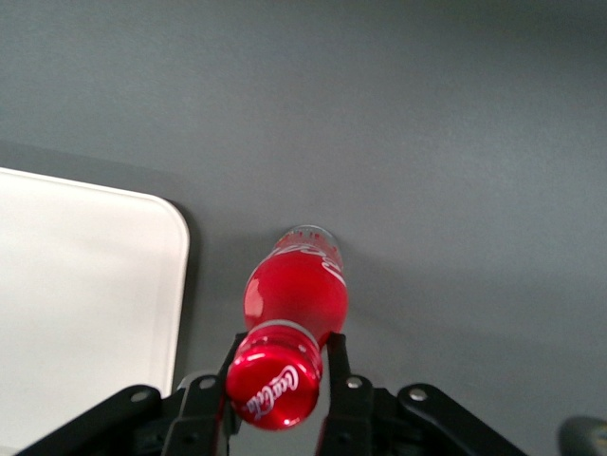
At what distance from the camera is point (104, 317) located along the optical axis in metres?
0.302

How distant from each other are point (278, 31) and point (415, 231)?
0.183 m

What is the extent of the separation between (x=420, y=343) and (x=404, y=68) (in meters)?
0.217

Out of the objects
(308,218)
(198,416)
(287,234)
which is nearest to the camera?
(198,416)

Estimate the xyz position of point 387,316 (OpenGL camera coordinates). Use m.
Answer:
(0.065, -0.072, -0.299)

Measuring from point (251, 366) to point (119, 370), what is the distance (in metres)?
0.258

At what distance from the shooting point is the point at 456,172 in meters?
0.280

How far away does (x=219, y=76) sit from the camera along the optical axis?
0.274m

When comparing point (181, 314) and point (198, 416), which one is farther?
point (181, 314)

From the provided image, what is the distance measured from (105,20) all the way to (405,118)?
0.235 meters

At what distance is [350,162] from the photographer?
281mm

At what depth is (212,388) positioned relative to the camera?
4.25 inches

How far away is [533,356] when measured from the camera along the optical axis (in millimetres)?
301

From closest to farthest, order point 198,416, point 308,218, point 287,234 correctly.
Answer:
point 198,416 → point 287,234 → point 308,218

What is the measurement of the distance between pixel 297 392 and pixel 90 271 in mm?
256

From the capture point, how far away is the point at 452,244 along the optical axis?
0.289m

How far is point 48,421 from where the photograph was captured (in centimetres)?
31.8

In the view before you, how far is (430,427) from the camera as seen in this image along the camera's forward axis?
90 millimetres

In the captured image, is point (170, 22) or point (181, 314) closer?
point (170, 22)

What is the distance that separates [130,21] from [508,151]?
0.301m

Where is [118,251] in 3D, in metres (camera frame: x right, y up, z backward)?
(-0.153, -0.018, -0.293)

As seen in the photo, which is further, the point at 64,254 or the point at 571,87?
the point at 64,254

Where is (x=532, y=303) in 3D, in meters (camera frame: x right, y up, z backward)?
(0.183, -0.061, -0.294)
